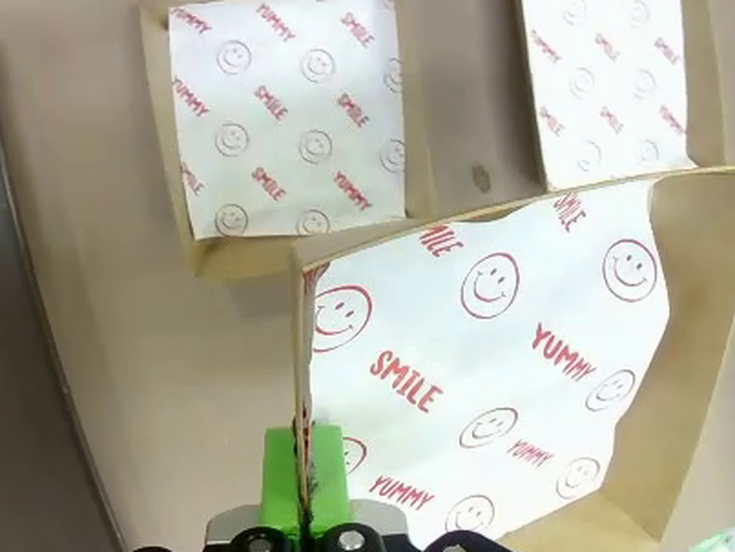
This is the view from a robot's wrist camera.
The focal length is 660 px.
Question: What's the camera depth reading for the spot at column 467, row 57?
[A] 60.5 centimeters [B] 101.4 centimeters [C] 170.0 centimeters [D] 36.1 centimeters
Answer: [D]

Question: Find the distance between the spot at column 199, row 221 and the camera.
[A] 52.7 centimeters [B] 35.1 centimeters
Answer: [B]

Question: When you look at this picture and think about how far things are from the camera, which would you say is nearer, the spot at column 469, row 277 or the spot at column 88, row 175?
[A] the spot at column 469, row 277 [B] the spot at column 88, row 175
Answer: [A]

Question: Which of the spot at column 608, row 33 and the spot at column 451, row 512 is the camera farther from?
[A] the spot at column 608, row 33 [B] the spot at column 451, row 512
Answer: [A]

Question: What's the distance from my viewpoint to the spot at column 168, row 379?
[A] 37.4 centimeters [B] 59.8 centimeters
Answer: [A]

Question: What's the spatial distance between the spot at column 469, row 277 and the spot at column 467, row 57?
[A] 24.0 centimeters [B] 13.1 centimeters
Answer: [A]

